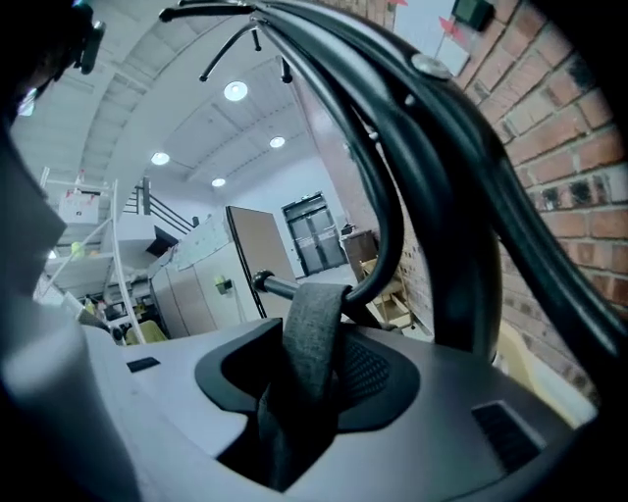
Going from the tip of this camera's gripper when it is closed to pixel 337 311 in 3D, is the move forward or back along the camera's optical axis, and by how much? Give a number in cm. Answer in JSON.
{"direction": "back", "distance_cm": 2.0}

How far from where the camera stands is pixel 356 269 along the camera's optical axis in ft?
6.160

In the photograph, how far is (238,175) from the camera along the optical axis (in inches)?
226.55

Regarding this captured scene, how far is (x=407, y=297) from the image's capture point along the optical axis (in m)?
1.306

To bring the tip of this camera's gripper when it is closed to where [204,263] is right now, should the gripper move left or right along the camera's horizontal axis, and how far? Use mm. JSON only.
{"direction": "left", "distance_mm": 1288}

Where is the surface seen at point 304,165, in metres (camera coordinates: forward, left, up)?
(5.253, 0.296, 3.237)

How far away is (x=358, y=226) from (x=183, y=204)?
5811 mm

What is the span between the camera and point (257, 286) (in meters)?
0.114

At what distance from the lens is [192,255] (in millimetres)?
1615

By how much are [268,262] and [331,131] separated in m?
2.089

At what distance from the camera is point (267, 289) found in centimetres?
11.1

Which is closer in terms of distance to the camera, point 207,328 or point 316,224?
point 207,328

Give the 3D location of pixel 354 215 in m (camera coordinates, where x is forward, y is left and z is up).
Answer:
(3.018, -0.891, 0.720)

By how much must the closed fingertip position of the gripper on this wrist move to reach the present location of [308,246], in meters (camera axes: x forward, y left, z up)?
(5.450, 0.136, 0.155)

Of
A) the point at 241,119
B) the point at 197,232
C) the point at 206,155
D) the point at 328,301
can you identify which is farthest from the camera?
the point at 206,155

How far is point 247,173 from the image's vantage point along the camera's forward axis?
18.602 ft

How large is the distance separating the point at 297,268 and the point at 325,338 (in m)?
5.643

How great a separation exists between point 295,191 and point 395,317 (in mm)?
5238

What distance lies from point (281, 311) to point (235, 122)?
548.2 cm

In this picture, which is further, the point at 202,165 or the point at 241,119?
the point at 202,165

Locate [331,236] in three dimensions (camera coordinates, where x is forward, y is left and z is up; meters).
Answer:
(5.377, -0.686, 0.459)

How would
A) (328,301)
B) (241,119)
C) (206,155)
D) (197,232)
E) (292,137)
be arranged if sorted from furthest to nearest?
(292,137), (206,155), (241,119), (197,232), (328,301)

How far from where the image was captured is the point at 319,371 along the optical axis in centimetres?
7.4

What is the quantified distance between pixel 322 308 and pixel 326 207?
5.475m

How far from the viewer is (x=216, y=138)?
3.743 meters

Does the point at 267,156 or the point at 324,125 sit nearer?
the point at 324,125

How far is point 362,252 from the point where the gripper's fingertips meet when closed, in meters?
1.855
